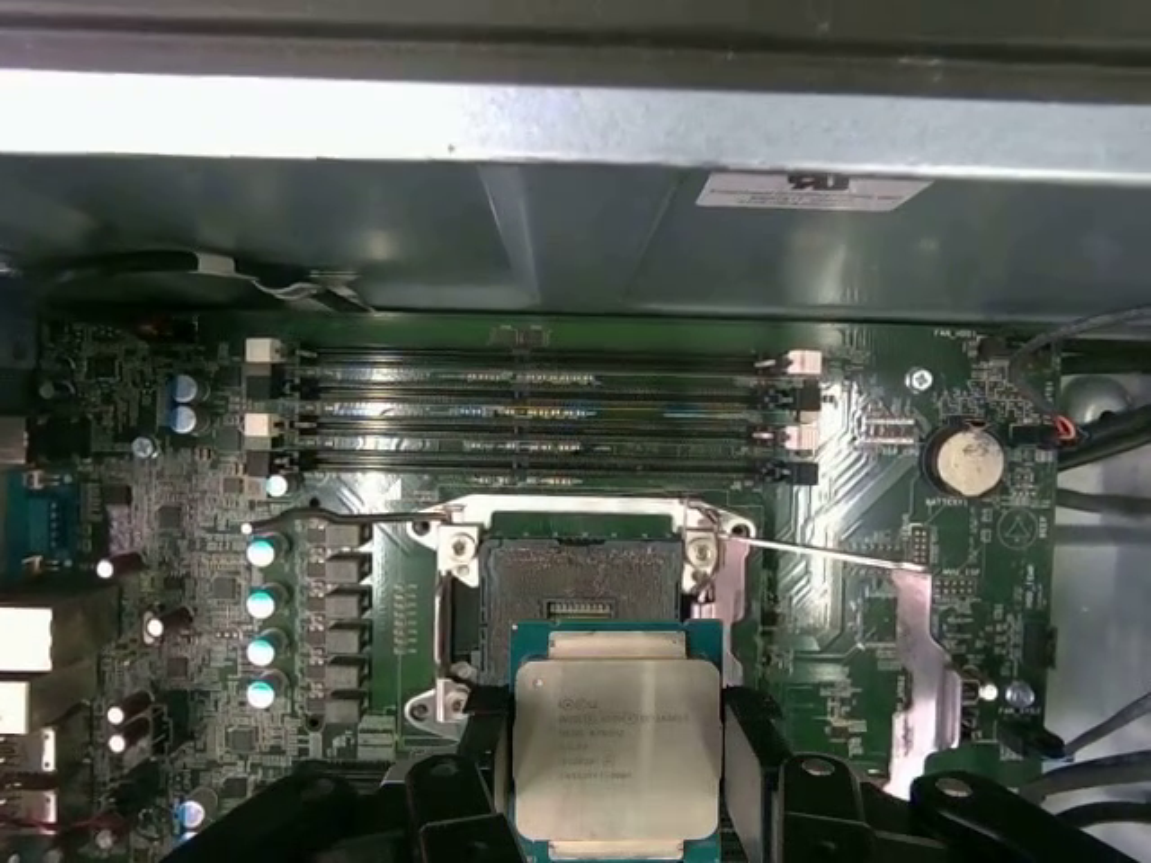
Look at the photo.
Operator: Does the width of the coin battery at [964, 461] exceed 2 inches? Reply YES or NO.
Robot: NO.
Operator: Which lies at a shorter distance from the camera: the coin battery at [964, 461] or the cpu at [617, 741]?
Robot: The cpu.
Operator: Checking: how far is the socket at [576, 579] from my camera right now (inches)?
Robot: 8.3 inches.
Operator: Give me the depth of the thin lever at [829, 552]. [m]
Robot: 0.213 metres.
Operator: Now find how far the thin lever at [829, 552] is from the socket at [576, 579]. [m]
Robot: 0.076 metres.
